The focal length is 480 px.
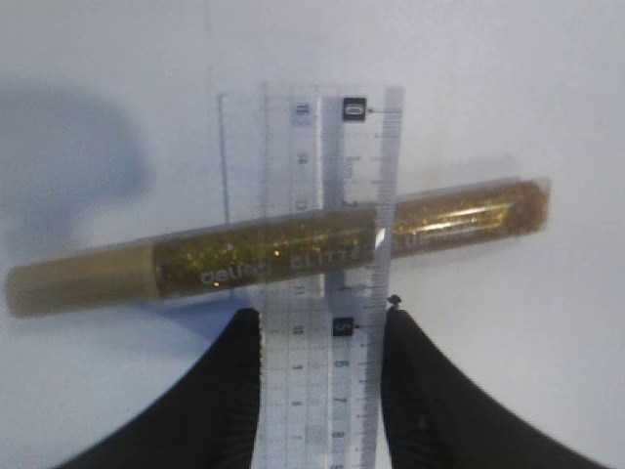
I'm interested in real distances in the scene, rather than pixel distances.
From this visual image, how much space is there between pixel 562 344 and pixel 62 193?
14.1 centimetres

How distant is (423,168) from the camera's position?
0.408ft

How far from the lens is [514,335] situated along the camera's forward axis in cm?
13.8

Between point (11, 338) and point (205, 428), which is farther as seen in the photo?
point (11, 338)

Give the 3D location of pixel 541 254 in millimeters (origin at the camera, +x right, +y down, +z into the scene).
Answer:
(64, 10, 134)

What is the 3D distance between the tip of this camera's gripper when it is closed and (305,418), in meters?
0.022

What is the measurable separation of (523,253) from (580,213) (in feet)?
0.063

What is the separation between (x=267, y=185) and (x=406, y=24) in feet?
0.169

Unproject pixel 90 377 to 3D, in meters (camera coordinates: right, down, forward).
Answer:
(-0.056, 0.040, 0.122)

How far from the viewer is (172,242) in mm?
112

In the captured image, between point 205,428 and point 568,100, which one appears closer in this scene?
point 205,428

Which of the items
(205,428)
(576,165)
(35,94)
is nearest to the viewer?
(205,428)

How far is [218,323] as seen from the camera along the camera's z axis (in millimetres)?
125

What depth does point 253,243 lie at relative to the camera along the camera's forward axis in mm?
112

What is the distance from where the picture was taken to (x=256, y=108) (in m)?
0.114

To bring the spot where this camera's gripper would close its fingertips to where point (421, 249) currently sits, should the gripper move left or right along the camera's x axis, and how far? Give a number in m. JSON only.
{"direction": "right", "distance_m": 0.025}

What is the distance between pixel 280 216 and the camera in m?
0.117

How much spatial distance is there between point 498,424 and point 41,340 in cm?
10.5

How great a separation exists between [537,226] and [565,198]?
0.053ft

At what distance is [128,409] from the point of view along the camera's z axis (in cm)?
12.5

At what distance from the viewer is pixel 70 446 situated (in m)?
0.125

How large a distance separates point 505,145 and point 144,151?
91mm

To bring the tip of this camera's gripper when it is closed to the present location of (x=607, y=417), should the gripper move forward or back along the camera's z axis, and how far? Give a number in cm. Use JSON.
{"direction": "forward", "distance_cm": 2.8}

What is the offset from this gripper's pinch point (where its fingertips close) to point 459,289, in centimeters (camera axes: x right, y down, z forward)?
(3.8, -1.2, 1.2)

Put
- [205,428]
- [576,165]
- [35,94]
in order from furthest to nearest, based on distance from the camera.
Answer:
[576,165] > [35,94] > [205,428]

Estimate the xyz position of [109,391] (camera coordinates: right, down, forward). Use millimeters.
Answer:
(-52, 44, 124)

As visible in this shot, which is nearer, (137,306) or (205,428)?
(205,428)
